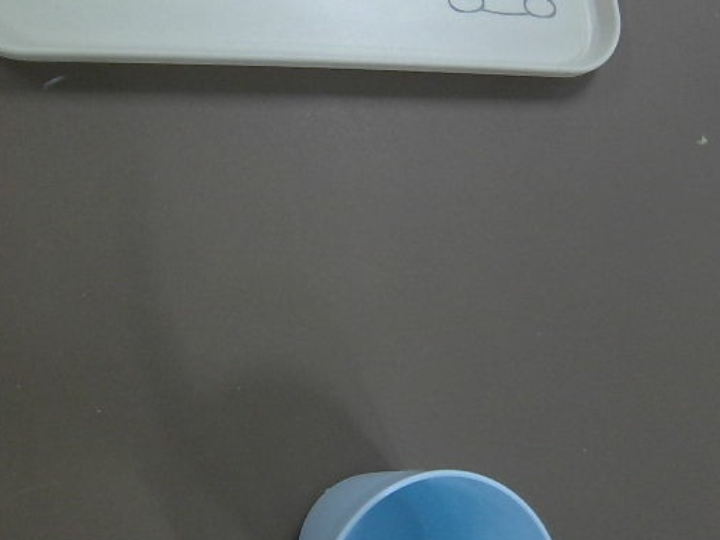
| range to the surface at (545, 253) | 12 inches |
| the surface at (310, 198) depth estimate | 11 inches |
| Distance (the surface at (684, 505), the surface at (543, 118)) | 8 inches |
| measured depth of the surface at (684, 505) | 12 inches |
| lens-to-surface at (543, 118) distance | 13 inches |
